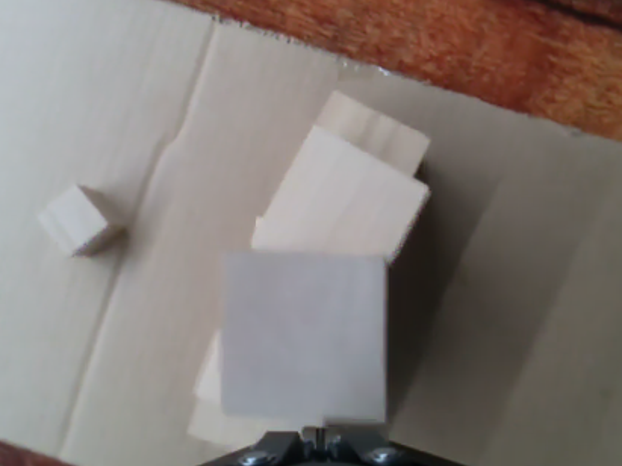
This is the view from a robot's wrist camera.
In the comparison between the plain pale wooden cube at <80, 221> and the block at <303, 324>, the closer to the camera is the block.
Width-wise, the plain pale wooden cube at <80, 221> comes in at 4 centimeters.
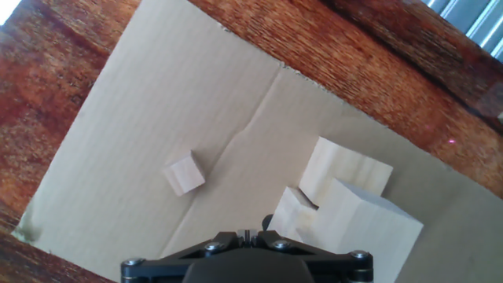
In the comparison between the plain pale wooden cube at <182, 171> and the block at <360, 222>, the closer to the camera is the block.
